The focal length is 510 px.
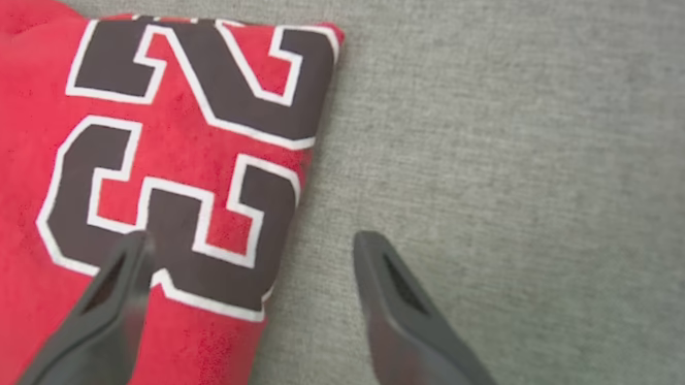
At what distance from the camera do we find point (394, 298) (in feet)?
0.289

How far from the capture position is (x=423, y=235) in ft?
0.496

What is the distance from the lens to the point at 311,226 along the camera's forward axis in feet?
0.514

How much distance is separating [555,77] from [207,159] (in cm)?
10.0

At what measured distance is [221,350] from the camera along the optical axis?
0.430 ft

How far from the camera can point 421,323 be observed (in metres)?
0.084

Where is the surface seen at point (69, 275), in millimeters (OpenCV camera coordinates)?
(-77, 23, 132)

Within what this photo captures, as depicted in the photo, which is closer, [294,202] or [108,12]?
[294,202]

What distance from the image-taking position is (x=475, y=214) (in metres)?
0.151

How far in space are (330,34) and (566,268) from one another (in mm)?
93

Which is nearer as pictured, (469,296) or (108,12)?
(469,296)

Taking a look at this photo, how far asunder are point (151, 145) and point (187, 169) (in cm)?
1.3

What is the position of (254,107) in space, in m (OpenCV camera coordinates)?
(-0.025, -0.024, 0.144)

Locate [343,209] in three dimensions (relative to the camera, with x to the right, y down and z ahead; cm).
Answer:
(0.0, 0.5, 15.6)

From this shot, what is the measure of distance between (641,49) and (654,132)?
0.079 ft

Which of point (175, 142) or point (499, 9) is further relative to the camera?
point (499, 9)

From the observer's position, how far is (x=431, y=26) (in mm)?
164

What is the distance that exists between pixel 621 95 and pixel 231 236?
0.112m

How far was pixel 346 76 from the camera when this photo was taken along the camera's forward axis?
0.539ft

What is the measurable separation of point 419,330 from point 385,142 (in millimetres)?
85

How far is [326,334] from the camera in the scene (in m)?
0.151
